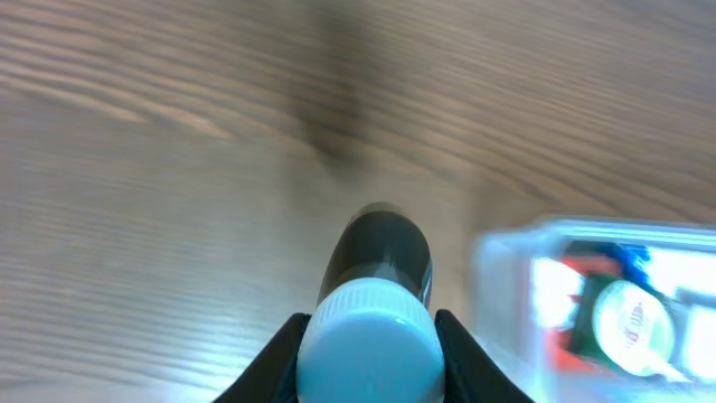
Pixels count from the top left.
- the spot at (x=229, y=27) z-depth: 279 millimetres
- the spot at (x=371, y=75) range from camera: 300 millimetres
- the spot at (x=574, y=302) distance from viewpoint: 276 millimetres
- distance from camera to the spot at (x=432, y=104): 309 millimetres
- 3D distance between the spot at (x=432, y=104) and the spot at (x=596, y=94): 171 millimetres
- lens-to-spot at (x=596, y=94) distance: 346 millimetres
